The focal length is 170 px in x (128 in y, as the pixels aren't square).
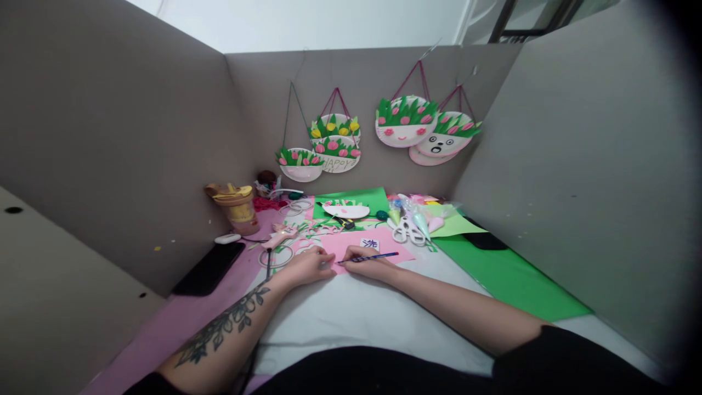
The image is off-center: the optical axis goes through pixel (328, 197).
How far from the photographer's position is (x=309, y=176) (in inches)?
26.56

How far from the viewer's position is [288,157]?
2.126ft

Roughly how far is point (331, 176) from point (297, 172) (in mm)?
145

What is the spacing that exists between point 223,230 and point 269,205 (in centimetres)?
20.1

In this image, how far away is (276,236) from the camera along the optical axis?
0.480 meters

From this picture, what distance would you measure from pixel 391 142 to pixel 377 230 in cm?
38.3

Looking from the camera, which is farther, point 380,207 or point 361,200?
point 361,200

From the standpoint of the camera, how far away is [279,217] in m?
0.610

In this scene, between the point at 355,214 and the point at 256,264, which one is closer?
the point at 256,264

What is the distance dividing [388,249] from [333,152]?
1.490 ft

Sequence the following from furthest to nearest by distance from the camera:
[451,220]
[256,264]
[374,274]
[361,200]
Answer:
1. [361,200]
2. [451,220]
3. [256,264]
4. [374,274]

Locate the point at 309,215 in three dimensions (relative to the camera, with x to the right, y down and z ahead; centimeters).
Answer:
(-6.8, 8.4, 61.3)

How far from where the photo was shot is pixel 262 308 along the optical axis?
0.270m

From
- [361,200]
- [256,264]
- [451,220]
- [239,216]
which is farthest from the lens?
[361,200]

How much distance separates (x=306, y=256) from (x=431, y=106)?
63.1 centimetres

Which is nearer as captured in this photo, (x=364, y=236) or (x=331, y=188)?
(x=364, y=236)

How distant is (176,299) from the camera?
0.329 meters

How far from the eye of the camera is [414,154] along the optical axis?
2.052 ft

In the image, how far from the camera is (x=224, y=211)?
1.523 feet

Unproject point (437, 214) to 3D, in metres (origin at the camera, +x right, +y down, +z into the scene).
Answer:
(0.366, 0.077, 0.581)

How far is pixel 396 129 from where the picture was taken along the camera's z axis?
1.772 feet

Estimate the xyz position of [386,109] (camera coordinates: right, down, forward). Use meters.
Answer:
(0.176, -0.354, 0.520)

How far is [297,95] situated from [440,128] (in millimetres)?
467
